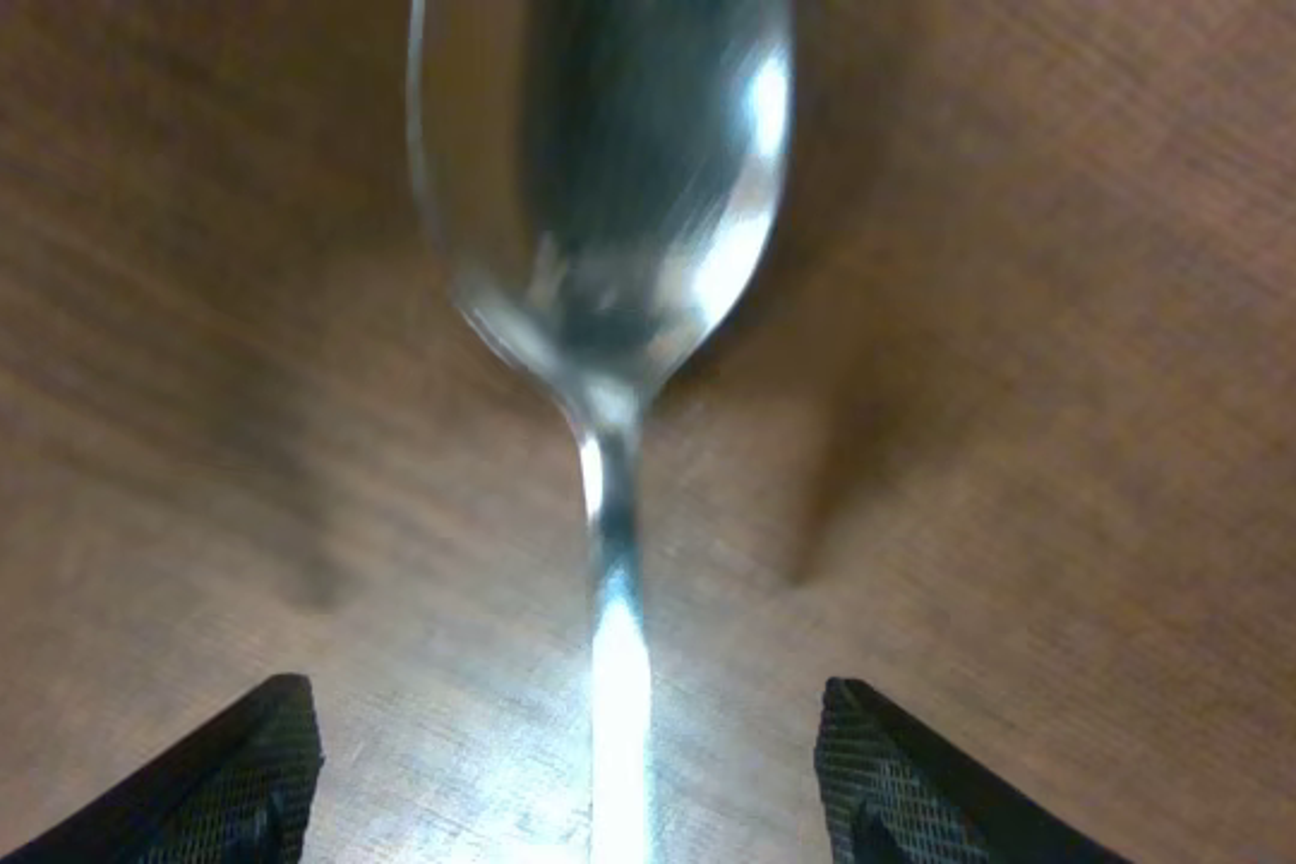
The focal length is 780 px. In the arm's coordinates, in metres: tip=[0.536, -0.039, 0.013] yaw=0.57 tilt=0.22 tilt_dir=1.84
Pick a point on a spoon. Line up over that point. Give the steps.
Spoon: pixel (601, 109)
Going straight down, the gripper lands at: (551, 645)
Offset right in the picture ≈ 0.005 m
Offset up in the picture ≈ 0.071 m
Picture right, in the arm's axes = (cos(yaw), sin(yaw)) = (cos(0.57), sin(0.57)) = (0.842, 0.540)
Picture up, in the arm's axes = (-sin(yaw), cos(yaw)) = (-0.540, 0.842)
Move = offset right * picture right + offset up * picture up = 0.005 * (0.842, 0.540) + 0.071 * (-0.540, 0.842) = (-0.034, 0.062) m
New position = tip + move = (0.536, -0.039) + (-0.034, 0.062) = (0.502, 0.023) m
Length of the move = sqrt((-0.034)^2 + 0.062^2) = 0.071 m
Lined up before moving (within 0.02 m)? 0.071 >= 0.02, so no
